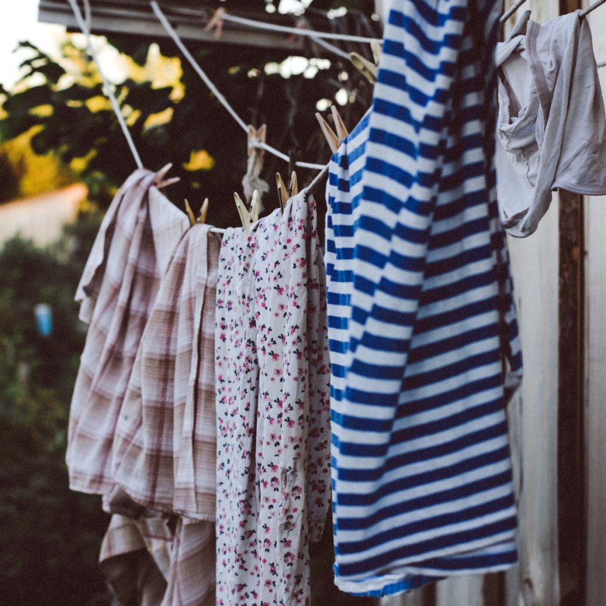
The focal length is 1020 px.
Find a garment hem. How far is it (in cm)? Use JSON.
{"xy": [409, 580], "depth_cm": 115.7}
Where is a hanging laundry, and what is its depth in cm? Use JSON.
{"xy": [117, 319], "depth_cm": 183.8}
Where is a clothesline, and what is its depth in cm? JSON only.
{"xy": [295, 29], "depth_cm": 195.8}
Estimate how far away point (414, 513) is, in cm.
110.9
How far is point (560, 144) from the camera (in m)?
1.260
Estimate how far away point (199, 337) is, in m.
1.631
